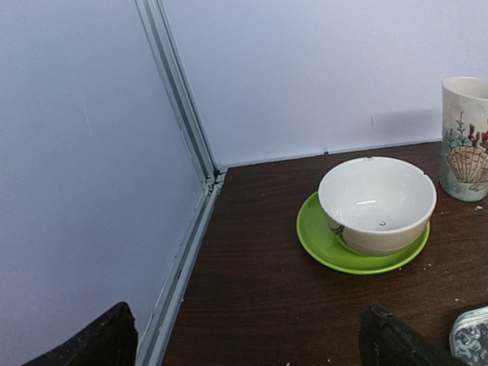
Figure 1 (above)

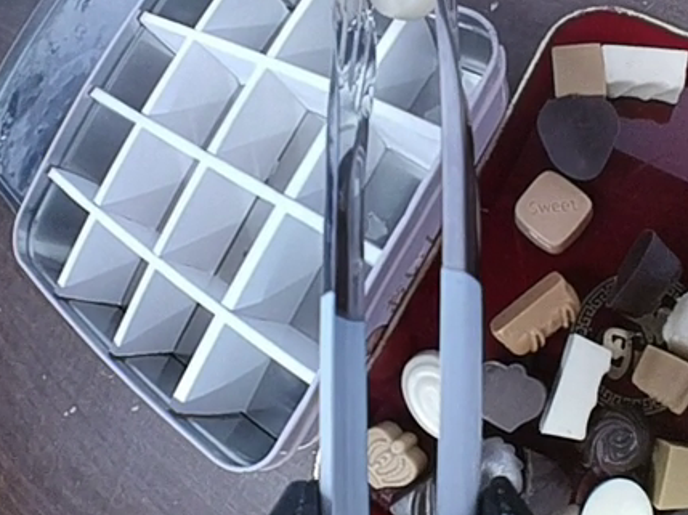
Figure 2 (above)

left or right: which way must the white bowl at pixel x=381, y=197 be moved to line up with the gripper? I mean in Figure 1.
Left
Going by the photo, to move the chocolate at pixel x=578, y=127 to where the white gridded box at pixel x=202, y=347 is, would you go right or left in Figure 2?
Left
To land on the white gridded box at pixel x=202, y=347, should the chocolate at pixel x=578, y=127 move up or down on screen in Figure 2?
Down
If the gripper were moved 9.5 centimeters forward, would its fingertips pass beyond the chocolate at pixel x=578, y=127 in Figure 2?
No
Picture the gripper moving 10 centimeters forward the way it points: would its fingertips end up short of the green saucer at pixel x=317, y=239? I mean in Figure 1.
Yes
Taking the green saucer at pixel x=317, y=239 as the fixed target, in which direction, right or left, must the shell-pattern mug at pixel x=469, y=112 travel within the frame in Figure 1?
Left
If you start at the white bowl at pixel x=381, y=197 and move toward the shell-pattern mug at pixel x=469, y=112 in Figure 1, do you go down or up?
Up
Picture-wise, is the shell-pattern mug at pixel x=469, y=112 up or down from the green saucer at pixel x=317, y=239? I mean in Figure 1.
Up
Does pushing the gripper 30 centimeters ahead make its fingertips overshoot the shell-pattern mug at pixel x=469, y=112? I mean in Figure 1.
Yes
